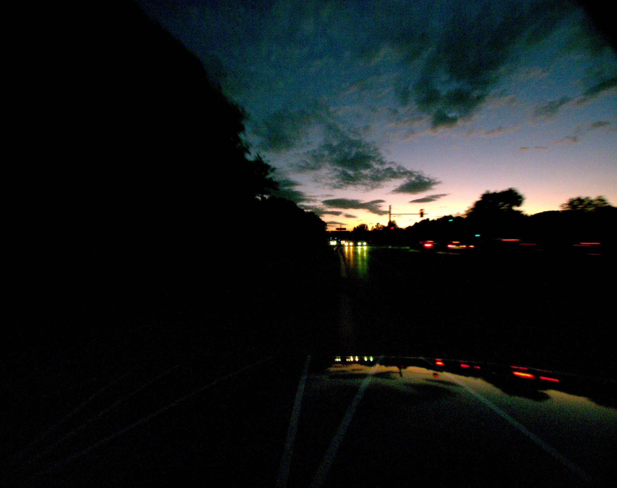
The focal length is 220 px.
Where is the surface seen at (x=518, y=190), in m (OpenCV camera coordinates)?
(38.77, -10.44, 40.23)

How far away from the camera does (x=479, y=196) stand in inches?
2023

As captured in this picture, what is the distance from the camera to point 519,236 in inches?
1672

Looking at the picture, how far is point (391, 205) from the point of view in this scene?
3577 cm

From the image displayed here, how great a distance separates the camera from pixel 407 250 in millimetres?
27183

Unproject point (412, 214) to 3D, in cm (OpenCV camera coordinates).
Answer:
(1686, -527, 3543)

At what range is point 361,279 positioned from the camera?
9.01 m

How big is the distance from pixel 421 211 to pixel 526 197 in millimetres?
23384

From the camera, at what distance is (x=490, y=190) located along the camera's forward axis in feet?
138

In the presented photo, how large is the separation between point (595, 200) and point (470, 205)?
24713 millimetres

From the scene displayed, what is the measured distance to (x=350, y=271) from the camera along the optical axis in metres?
11.3

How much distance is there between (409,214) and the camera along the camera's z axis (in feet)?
117

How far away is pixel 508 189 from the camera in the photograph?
40296 mm

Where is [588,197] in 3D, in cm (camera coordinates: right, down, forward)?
(6461, -1133, 5026)
